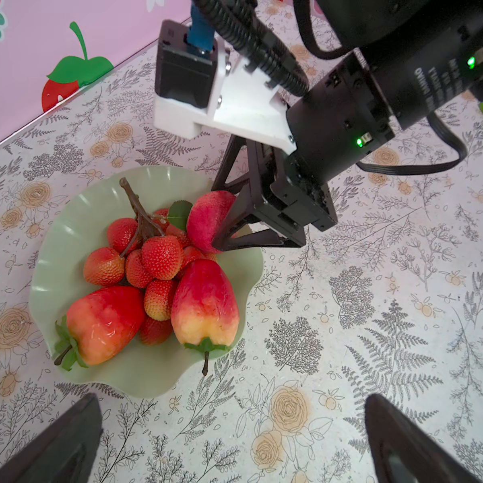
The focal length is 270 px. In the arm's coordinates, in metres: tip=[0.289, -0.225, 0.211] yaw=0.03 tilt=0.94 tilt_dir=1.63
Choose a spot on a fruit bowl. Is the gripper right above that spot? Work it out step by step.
Fruit bowl: pixel (146, 369)
Going straight down, the gripper lands at: (239, 402)
Offset right in the picture ~ -0.084 m
Offset up in the picture ~ 0.026 m
Picture right, in the arm's axes = (cos(yaw), sin(yaw)) = (cos(0.03), sin(0.03)) = (1.000, 0.030)
Picture up, in the arm's axes = (-sin(yaw), cos(yaw)) = (-0.030, 1.000)
Move = offset right * picture right + offset up * picture up = -0.084 * (1.000, 0.030) + 0.026 * (-0.030, 1.000) = (-0.085, 0.023) m
New position = tip + move = (0.289, -0.225) + (-0.085, 0.023) = (0.204, -0.202) m
Distance to move = sqrt((-0.085)**2 + 0.023**2) = 0.088 m
Lined up (within 0.02 m)? 0.088 >= 0.02, so no
